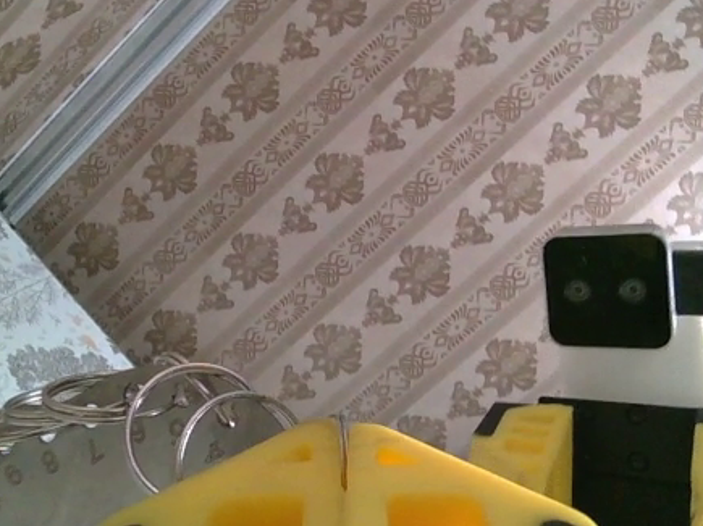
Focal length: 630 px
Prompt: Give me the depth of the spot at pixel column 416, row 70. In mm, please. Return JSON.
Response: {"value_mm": 681}

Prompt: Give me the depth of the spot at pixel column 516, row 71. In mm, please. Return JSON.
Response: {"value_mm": 670}

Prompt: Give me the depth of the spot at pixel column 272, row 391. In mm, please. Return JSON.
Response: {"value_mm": 748}

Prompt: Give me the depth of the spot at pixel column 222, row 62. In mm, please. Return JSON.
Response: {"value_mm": 702}

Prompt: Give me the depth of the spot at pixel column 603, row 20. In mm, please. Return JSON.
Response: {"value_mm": 654}

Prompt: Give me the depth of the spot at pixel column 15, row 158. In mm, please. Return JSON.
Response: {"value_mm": 712}

